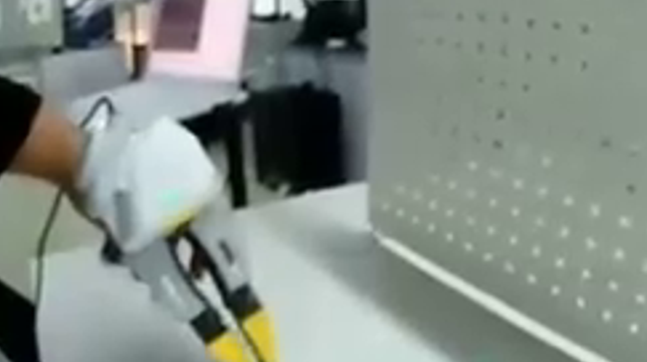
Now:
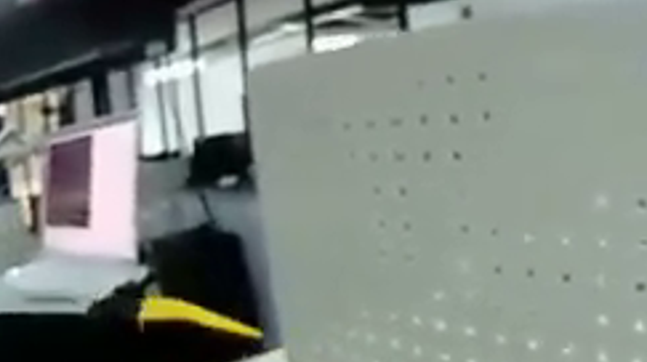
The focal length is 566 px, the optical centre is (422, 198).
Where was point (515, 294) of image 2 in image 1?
[589, 127]
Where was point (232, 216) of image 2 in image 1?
[336, 76]
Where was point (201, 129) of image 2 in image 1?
out of view
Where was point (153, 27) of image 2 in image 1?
out of view
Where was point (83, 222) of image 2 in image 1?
[192, 46]
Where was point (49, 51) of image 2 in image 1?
out of view
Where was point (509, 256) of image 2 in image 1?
[589, 90]
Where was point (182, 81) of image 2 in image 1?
out of view
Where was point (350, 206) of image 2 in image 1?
[451, 33]
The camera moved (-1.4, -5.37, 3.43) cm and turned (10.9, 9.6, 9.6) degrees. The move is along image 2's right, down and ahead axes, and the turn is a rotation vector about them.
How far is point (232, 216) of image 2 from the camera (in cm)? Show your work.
Same point in image 1: (336, 76)
Lens distortion: too large to triangulate
Estimated depth ≈ 255.6 cm
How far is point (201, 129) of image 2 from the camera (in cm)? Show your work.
Same point in image 1: out of view, so can't triangulate
Estimated depth ≈ 543.6 cm
